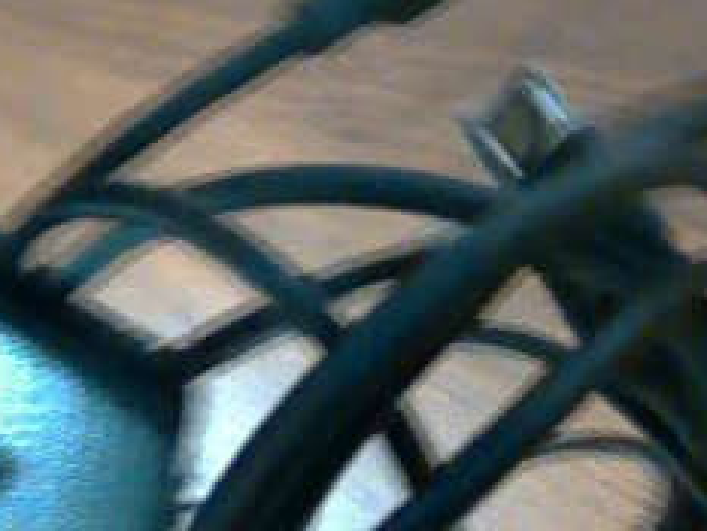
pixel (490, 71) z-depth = 32.4 cm.
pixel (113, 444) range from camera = 8.9 cm.
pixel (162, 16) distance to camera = 42.9 cm.
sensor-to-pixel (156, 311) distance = 38.8 cm.
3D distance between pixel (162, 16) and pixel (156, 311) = 13.4 cm.
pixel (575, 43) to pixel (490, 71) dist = 2.7 cm.
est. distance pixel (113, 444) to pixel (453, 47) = 26.7 cm.
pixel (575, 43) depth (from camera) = 31.0 cm.
